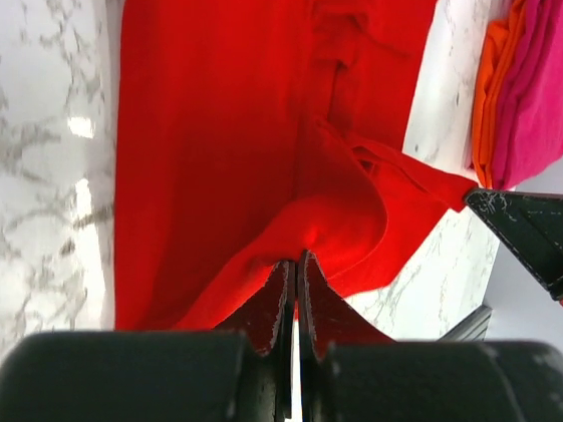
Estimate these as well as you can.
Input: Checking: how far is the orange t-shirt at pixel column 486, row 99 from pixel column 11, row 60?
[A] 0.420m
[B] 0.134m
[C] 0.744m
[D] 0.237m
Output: A
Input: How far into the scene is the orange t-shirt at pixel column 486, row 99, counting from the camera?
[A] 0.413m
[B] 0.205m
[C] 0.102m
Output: A
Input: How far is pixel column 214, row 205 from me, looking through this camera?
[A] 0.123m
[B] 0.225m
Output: B
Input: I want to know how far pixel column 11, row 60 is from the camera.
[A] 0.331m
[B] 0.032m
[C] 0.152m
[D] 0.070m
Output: C
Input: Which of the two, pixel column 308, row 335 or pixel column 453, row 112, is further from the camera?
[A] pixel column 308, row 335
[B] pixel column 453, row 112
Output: B
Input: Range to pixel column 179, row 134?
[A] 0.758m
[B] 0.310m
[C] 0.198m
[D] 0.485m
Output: C
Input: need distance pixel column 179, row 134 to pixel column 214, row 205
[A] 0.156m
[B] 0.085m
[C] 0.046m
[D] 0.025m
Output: C
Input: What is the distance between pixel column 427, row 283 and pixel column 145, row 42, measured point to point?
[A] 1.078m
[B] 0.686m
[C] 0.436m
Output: C
